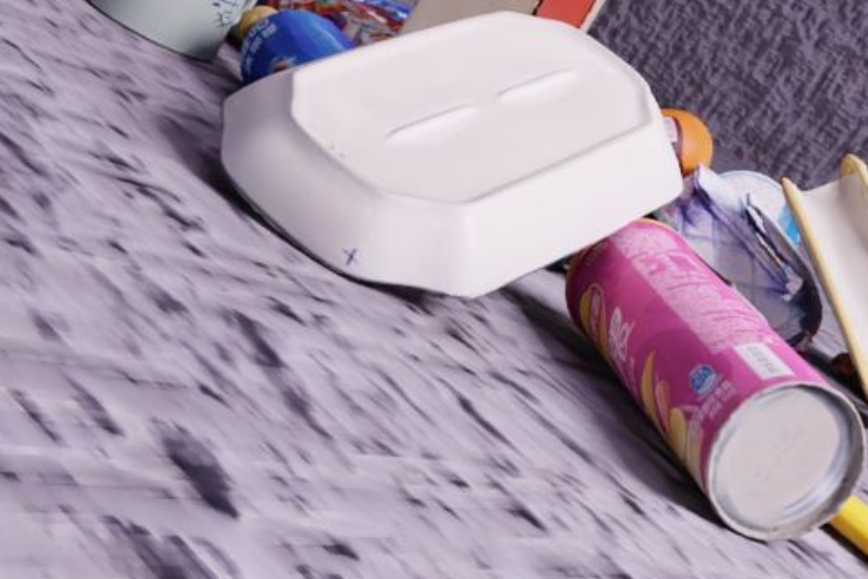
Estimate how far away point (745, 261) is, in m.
1.075
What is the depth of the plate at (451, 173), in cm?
74.8
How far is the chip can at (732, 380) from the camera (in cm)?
69.6
